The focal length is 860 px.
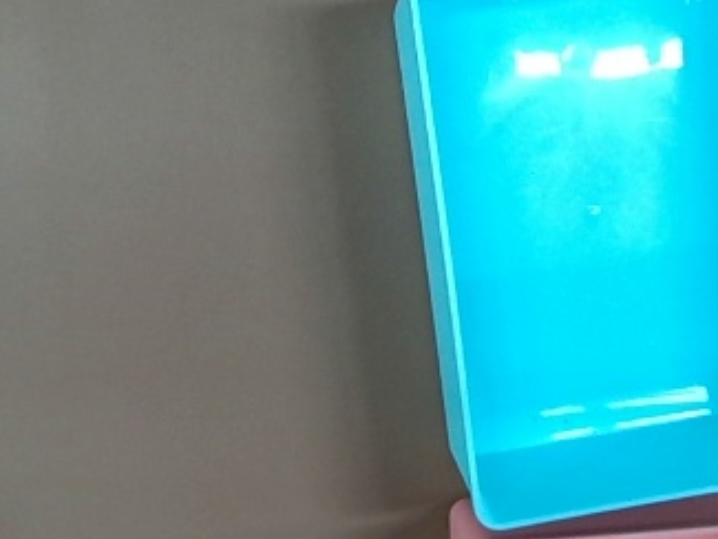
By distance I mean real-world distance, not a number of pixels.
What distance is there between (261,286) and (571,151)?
0.21 meters

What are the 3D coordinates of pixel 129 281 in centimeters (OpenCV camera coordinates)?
(-14.7, 0.8, 53.7)

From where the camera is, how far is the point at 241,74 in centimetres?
53.7

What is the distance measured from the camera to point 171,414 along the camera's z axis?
545 mm

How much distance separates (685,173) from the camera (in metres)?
0.58

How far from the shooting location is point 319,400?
1.829 ft

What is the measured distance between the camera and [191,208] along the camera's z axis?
0.54 metres

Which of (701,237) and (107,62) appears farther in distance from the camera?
(701,237)

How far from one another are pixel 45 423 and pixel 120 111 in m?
0.20

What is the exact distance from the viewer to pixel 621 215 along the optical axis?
0.57m

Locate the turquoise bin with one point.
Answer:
[447, 248]

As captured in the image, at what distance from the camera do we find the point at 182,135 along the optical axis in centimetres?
53.5

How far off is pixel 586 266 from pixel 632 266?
0.03 m

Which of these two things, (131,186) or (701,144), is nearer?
(131,186)

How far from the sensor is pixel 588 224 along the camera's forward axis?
0.57 m

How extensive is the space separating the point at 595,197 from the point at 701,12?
0.13m

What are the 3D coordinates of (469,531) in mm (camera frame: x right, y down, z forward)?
(66, 159, 516)
